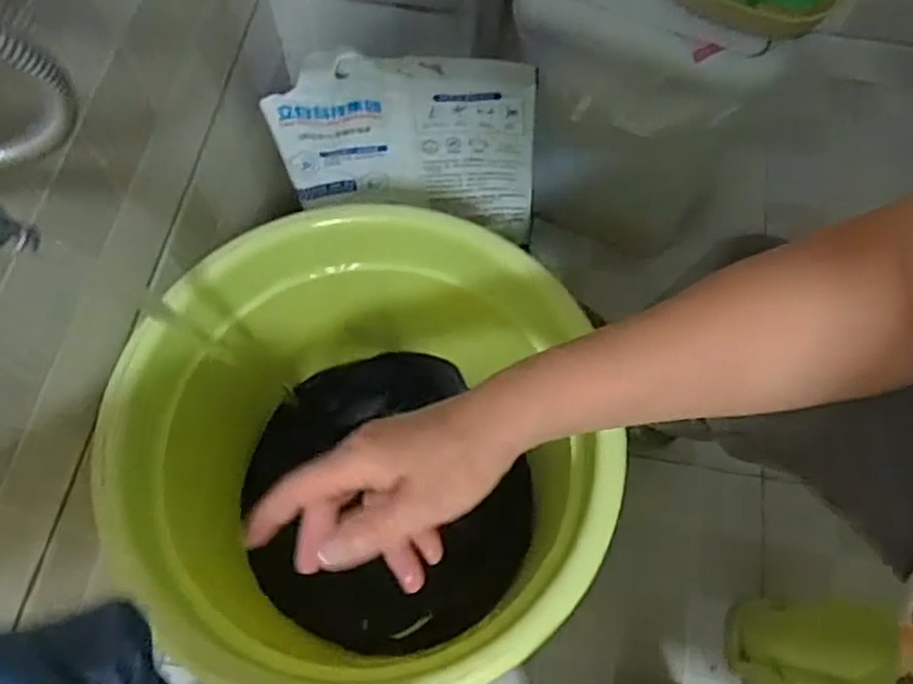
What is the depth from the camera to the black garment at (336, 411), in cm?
70.4
